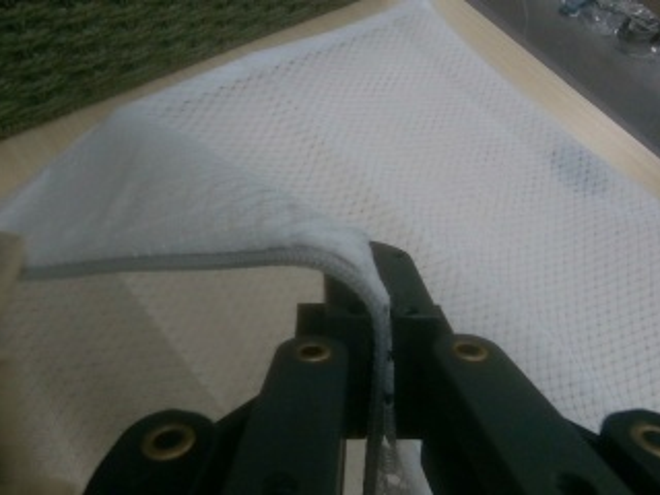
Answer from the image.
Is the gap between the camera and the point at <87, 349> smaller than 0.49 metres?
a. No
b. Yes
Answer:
b
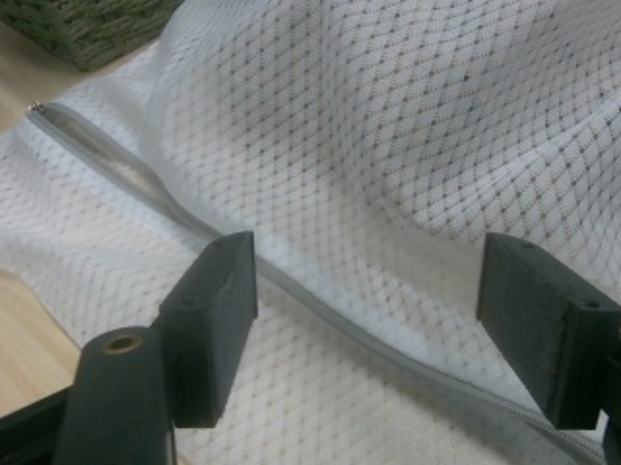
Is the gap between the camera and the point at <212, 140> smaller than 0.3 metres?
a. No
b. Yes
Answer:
b
